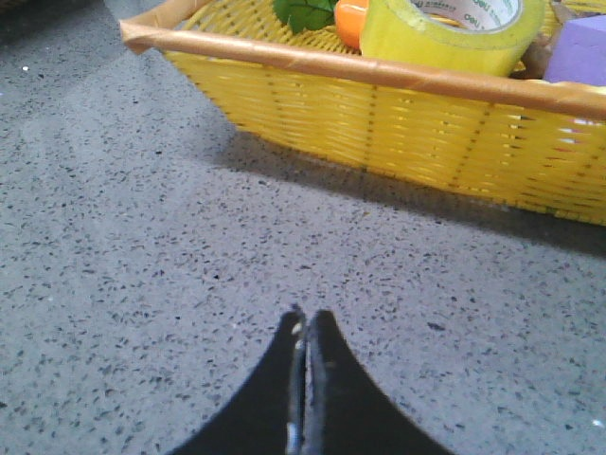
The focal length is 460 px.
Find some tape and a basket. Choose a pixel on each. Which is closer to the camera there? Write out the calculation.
Tape: pixel (390, 21), depth ≈ 27.8 cm
Basket: pixel (521, 144), depth ≈ 18.7 cm
Depths: 18.7 < 27.8
Answer: basket
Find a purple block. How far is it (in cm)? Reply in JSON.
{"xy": [578, 61], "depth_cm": 28.8}
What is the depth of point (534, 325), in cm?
17.6
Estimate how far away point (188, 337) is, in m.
0.157
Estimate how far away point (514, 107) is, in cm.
17.0
